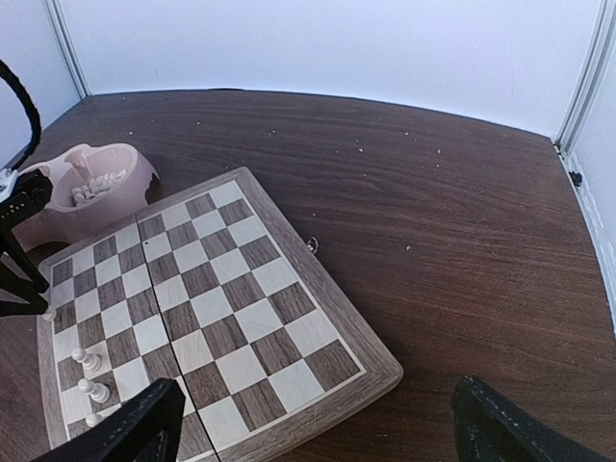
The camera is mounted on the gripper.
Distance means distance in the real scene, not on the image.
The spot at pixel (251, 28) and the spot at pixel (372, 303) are 0.531 m apart.
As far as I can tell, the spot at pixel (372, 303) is 0.281 m from the camera.
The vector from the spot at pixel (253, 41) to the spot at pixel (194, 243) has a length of 0.441 m.
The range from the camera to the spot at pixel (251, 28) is 0.526 m.
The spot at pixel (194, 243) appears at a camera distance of 0.303 m.
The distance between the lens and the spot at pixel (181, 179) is 0.412 m.
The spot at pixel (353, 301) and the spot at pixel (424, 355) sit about 0.079 m from each other.
